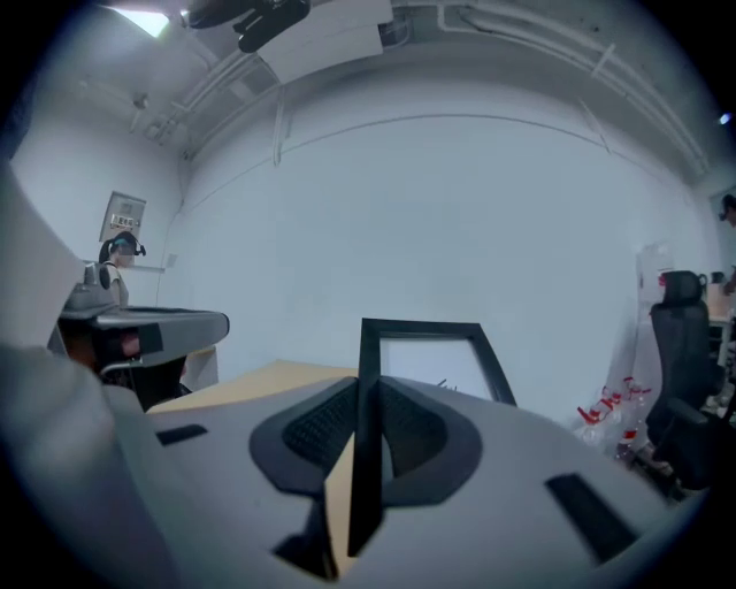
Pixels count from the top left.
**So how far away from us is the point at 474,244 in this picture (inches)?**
Roughly 24.4 in.

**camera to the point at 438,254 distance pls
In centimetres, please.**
Around 65.2 cm.

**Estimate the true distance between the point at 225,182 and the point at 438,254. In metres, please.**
Roughly 1.628 m in a straight line.

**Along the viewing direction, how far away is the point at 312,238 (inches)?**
Roughly 31.0 in.

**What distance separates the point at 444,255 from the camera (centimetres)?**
Approximately 64.7 cm.

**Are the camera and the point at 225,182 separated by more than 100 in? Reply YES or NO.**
NO

